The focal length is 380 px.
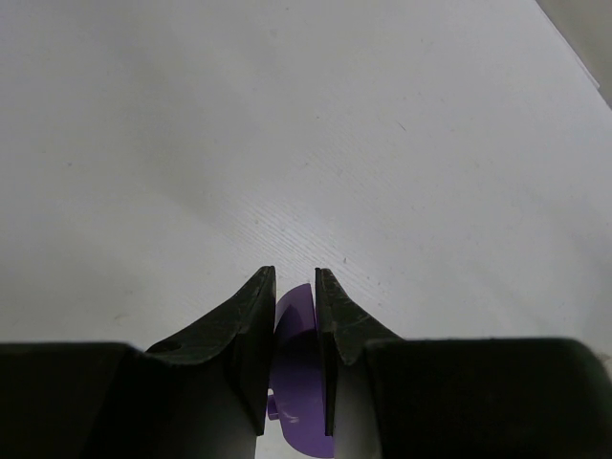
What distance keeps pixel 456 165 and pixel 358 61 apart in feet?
0.50

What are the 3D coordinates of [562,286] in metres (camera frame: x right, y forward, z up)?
(0.322, 0.470, -0.065)

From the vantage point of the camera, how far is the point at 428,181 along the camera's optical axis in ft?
1.26

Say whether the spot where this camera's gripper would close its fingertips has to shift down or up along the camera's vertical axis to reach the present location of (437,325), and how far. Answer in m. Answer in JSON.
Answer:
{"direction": "down", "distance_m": 0.077}

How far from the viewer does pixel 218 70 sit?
29.9 centimetres

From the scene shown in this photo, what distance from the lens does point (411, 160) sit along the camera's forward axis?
0.38 meters

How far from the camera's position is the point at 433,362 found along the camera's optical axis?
0.106 ft

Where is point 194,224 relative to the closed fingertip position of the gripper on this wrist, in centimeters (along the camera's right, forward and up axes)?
(-8.2, 13.8, 2.4)

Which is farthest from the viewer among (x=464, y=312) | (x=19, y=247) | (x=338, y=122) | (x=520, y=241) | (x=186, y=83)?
(x=520, y=241)

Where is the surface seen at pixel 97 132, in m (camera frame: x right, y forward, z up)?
(-0.150, 0.262, 0.072)

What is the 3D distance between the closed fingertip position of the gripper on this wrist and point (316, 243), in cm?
18.1

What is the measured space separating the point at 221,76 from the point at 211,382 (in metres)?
0.30

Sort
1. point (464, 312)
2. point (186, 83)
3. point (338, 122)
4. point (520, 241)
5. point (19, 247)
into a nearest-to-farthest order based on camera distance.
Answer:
1. point (19, 247)
2. point (186, 83)
3. point (338, 122)
4. point (464, 312)
5. point (520, 241)

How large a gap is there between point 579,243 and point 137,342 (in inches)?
20.90

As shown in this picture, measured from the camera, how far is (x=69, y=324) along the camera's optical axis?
0.25 metres

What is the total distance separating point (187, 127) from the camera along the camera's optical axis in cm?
28.8

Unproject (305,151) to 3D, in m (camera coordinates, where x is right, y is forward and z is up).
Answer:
(-0.003, 0.328, 0.073)

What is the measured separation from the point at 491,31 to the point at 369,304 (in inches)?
13.73

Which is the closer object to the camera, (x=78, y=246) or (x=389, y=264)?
(x=78, y=246)

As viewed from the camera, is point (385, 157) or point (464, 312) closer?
point (385, 157)

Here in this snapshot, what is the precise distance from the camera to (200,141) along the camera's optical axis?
0.956ft

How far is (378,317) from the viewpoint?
0.35 metres

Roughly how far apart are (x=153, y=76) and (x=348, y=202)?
189 millimetres

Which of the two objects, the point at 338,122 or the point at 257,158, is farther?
the point at 338,122

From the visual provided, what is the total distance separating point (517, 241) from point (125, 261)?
415 millimetres

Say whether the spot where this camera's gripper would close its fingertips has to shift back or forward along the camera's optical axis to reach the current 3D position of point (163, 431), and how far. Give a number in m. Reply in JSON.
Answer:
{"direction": "back", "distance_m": 0.115}

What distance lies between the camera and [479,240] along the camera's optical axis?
412 millimetres
